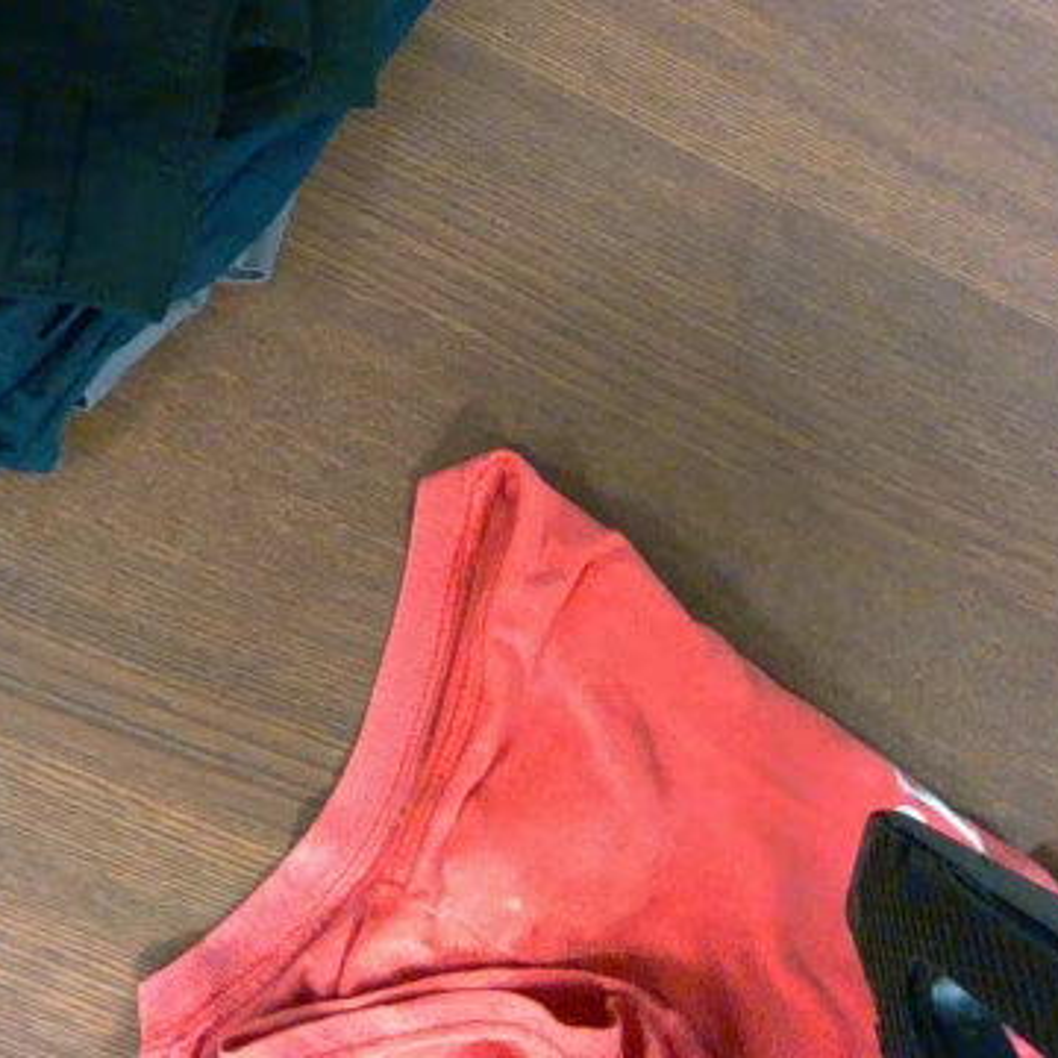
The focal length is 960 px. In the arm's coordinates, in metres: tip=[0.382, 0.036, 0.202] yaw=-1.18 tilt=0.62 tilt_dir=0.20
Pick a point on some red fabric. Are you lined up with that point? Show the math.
Red fabric: at (559, 883)
Spot straight below the gripper: (299, 739)
Error right in the picture ≈ 0.083 m
Error up in the picture ≈ -0.044 m
Picture right, in the arm's axes = (cos(yaw), sin(yaw)) = (cos(-1.18), sin(-1.18)) = (0.381, -0.925)
Picture up, in the arm's axes = (-sin(yaw), cos(yaw)) = (0.925, 0.381)
Move = error right · picture right + error up · picture up = 0.083 · (0.381, -0.925) + (-0.044) · (0.925, 0.381) = (-0.009, -0.094) m
Goal = tip + move = (0.382, 0.036) + (-0.009, -0.094) = (0.373, -0.058) m
Length of the move = √((-0.009)² + (-0.094)²) = 0.094 m
Lined up (within 0.02 m)? 0.094 ≥ 0.02, so no
